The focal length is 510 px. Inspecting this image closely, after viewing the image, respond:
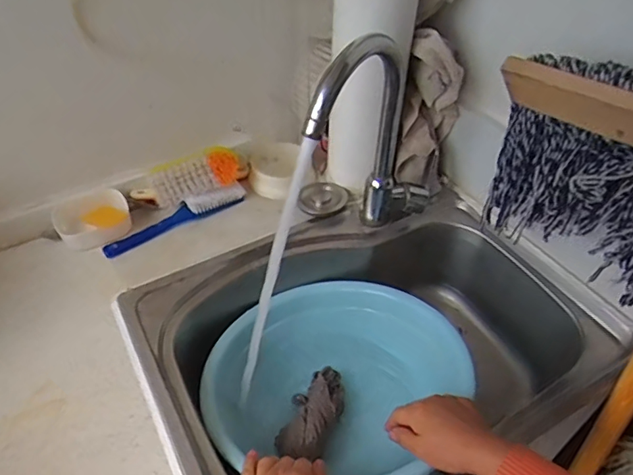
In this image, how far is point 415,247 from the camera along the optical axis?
2.831 feet

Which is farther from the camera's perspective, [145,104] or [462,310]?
[462,310]

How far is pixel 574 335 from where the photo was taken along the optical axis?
2.261 feet

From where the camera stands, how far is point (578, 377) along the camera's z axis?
63.3cm

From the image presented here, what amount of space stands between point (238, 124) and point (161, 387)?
436mm

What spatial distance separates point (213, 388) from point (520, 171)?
0.472m

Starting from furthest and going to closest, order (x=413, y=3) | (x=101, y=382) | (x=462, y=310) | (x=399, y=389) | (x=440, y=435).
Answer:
1. (x=462, y=310)
2. (x=399, y=389)
3. (x=413, y=3)
4. (x=101, y=382)
5. (x=440, y=435)

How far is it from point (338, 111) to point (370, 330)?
0.337 metres

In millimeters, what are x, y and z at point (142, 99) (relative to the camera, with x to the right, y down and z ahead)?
(-260, -206, 752)

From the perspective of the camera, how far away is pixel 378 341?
0.790 metres

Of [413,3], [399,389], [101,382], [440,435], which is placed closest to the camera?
[440,435]

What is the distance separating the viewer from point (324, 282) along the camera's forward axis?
2.586 ft

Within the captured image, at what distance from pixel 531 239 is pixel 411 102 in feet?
0.871

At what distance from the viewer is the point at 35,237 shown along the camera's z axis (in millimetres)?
757

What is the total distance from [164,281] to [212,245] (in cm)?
9.8

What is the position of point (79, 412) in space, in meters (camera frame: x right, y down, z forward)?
(-0.271, 0.200, 0.567)

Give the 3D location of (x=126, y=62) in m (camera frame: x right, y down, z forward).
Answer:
(-0.266, -0.244, 0.703)

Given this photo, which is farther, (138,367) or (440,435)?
(138,367)

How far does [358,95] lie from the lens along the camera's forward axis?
0.717m

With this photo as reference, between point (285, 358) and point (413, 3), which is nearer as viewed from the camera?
point (413, 3)

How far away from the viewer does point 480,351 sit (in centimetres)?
80.8

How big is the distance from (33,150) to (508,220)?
680 mm

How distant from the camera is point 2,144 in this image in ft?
2.332
